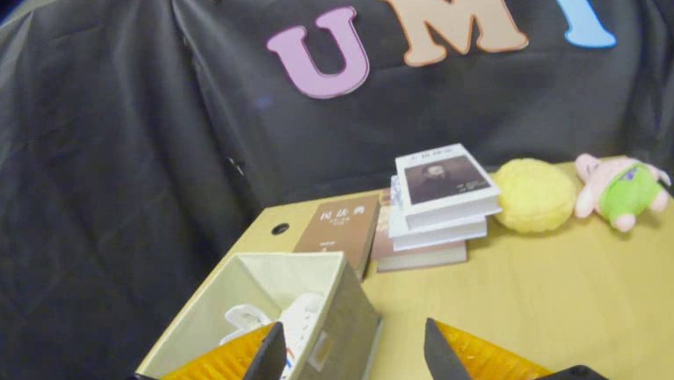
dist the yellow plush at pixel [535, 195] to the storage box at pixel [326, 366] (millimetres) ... 437
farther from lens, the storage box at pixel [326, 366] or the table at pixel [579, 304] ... table
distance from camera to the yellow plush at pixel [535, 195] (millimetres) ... 408
